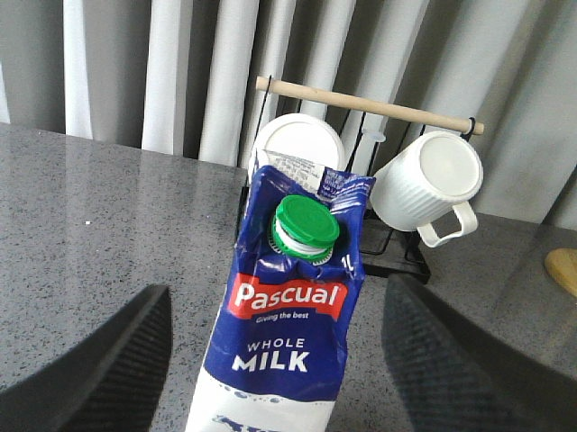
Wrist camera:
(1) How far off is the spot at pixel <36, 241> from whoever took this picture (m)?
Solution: The depth is 0.429 m.
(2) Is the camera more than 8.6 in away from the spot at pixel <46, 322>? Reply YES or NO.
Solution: YES.
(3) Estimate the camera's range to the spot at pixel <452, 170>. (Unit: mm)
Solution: Its depth is about 425 mm.
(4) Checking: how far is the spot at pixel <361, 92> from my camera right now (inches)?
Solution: About 24.3 in.
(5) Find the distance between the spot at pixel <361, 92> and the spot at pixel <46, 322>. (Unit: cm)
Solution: Roughly 46.5 cm.
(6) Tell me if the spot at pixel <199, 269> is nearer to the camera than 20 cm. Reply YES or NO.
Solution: NO.
